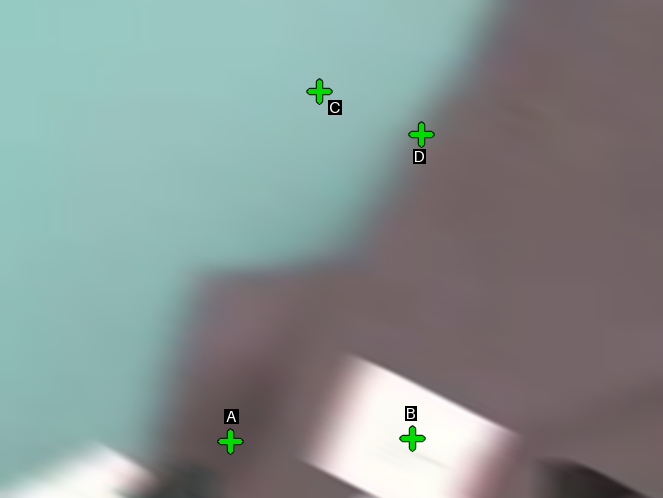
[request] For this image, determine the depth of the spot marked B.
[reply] Around 22 cm.
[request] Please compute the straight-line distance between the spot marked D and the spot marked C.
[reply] Close to 3 cm.
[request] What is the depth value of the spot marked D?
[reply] Its depth is about 24 cm.
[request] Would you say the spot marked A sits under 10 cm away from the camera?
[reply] nope
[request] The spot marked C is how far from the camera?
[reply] The spot marked C sits about 25 cm away.
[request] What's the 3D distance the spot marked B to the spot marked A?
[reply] approx 4 cm
